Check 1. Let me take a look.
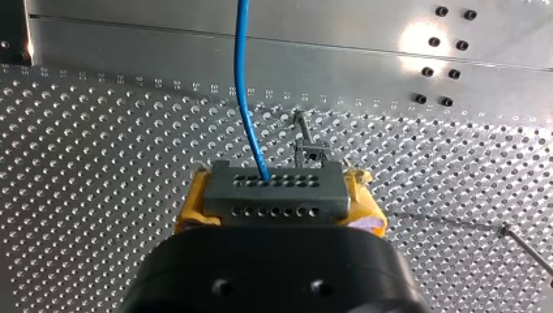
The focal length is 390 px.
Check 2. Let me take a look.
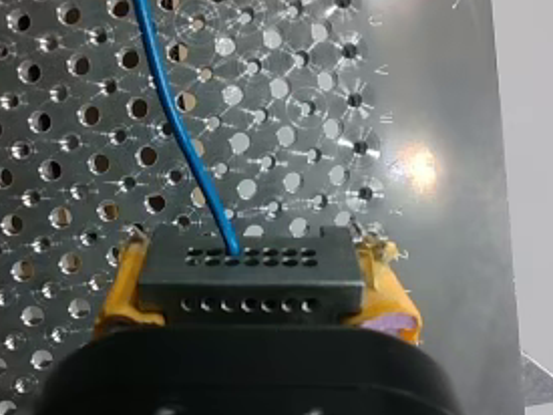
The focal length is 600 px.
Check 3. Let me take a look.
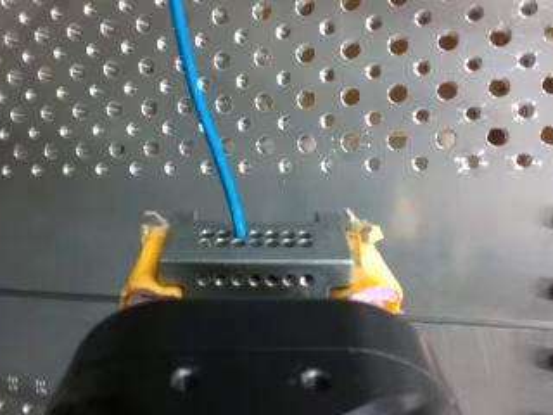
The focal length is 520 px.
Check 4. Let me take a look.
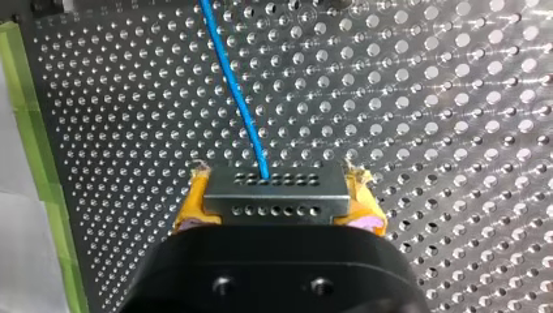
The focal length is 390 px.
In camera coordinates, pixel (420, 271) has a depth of 32.8 cm.
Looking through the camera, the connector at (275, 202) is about 10.8 cm away.
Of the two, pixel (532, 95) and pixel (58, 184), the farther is pixel (58, 184).
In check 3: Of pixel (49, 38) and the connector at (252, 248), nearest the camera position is the connector at (252, 248).
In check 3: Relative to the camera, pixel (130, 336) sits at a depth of 8.0 cm.
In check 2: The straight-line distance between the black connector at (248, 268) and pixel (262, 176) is 15.3 cm.
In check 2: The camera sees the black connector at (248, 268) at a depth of 11.5 cm.
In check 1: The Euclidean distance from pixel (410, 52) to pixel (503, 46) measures 10.2 cm.
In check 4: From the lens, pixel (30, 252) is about 56.8 cm away.
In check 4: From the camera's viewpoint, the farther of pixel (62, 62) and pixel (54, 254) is pixel (54, 254).
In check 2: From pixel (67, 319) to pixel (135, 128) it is 9.0 cm.
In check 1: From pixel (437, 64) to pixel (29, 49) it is 45.1 cm.
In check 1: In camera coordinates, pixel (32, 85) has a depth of 44.6 cm.
